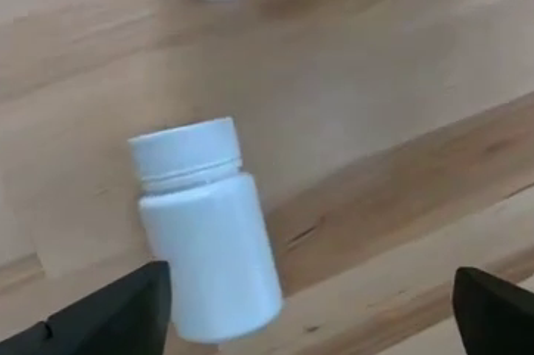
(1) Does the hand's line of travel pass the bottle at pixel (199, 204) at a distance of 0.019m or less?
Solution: no
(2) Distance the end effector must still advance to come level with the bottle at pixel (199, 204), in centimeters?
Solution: 4.4cm
